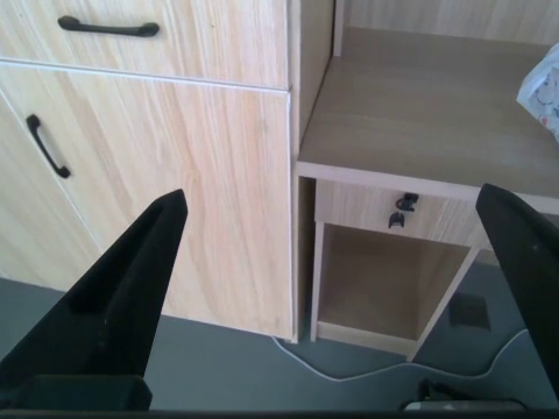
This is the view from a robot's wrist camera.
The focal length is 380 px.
Between pixel (x=387, y=329) and the grey floor near (x=236, y=373), the distance is 440 millimetres.
The camera is separated from pixel (x=264, y=151) by 559 millimetres.
Measured from the camera, the closer of pixel (x=387, y=329) and pixel (x=80, y=392) is pixel (x=80, y=392).
